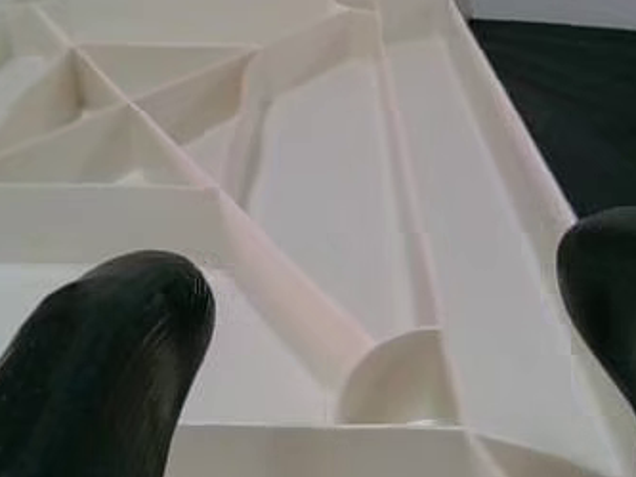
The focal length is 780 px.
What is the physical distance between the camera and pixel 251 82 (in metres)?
0.405

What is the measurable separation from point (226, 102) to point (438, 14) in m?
0.207

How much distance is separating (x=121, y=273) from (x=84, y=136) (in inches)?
9.50

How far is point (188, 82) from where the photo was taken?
1.194 feet

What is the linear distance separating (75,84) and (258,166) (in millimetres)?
134

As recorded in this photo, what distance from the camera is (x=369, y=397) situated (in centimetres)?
18.9

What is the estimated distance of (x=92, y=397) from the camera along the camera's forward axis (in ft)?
0.227

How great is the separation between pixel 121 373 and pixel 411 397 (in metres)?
0.127

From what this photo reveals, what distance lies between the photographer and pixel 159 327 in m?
0.085

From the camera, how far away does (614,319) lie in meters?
0.089

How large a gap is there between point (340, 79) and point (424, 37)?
0.330 feet

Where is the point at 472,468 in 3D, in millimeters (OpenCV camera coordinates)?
(31, 46, 157)

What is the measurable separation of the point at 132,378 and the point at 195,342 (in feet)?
0.069

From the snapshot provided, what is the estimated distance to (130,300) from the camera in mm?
84

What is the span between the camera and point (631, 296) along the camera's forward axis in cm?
8.4

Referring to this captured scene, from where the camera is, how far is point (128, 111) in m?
0.327

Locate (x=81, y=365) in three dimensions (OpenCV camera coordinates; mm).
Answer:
(-21, 11, 71)

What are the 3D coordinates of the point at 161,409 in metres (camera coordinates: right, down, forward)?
(-0.017, 0.019, 0.086)
